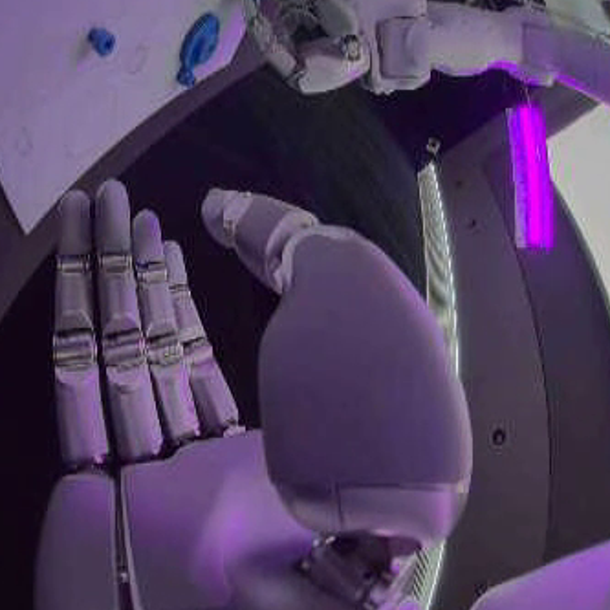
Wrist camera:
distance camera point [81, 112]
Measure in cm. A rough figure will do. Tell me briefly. About 11 cm.
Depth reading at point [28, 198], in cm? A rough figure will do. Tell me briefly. 10 cm.
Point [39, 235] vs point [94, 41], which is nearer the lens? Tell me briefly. The nearer one is point [94, 41].
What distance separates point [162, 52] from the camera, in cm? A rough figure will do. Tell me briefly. Around 16 cm.
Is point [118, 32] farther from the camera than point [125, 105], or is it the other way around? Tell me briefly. Point [125, 105] is further.
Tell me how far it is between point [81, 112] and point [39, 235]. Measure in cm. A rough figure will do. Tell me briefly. I get 13 cm.
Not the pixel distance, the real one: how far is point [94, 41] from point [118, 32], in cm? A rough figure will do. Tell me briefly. Roughly 4 cm.
